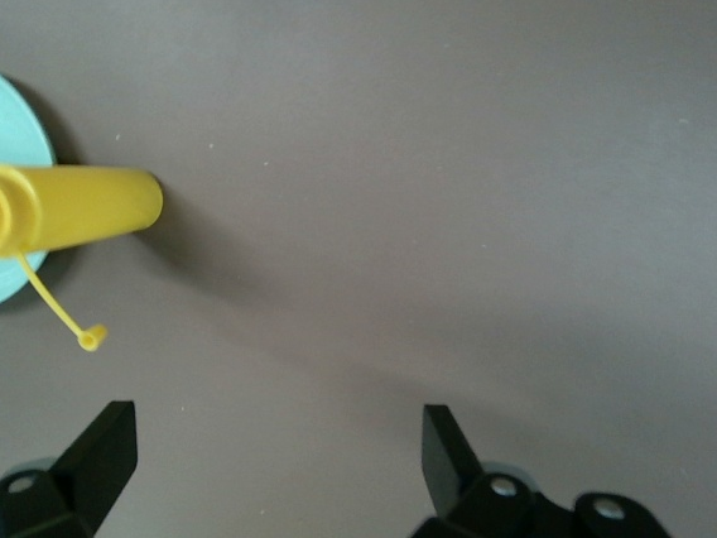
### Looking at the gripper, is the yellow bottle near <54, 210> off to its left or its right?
Left

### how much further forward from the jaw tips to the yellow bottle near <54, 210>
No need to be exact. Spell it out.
Nine centimetres

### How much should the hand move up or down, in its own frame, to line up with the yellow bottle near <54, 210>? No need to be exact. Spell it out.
Six centimetres up

